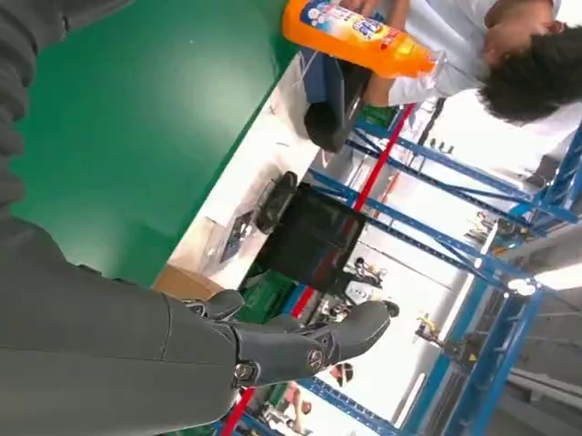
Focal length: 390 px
The point at (533, 50) is less than 190 centimetres from camera, true? Yes
Let me know the depth of the point at (508, 46). Use cm. Reply in plain English. The point at (508, 46) sits about 92.4 centimetres away.
the depth at the point at (506, 59)? Use cm. Reply in plain English. It's roughly 92.9 centimetres from the lens.
